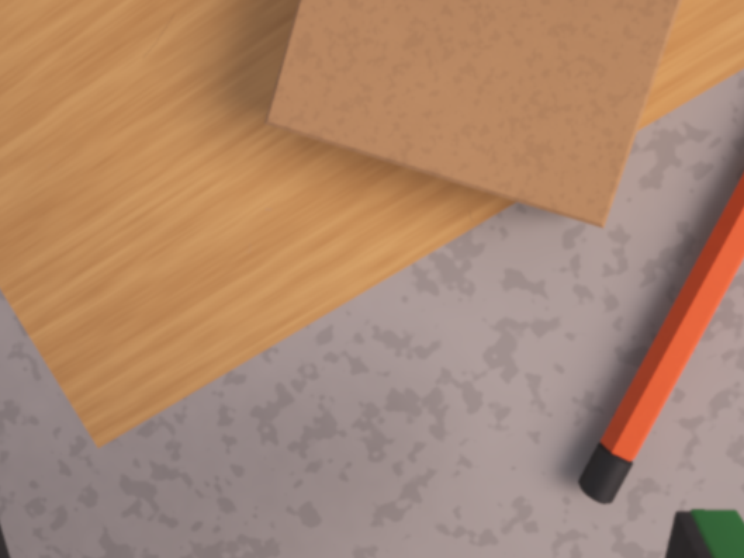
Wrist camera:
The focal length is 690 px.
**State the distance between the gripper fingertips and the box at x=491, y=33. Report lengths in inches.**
4 in

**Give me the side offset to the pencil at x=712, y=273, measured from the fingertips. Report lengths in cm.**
Right 8 cm

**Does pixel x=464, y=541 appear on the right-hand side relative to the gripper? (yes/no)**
Yes

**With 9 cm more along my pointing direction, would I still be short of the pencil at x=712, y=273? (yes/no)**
No

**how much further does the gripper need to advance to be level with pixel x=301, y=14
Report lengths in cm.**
7 cm

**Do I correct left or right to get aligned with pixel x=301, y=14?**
Left

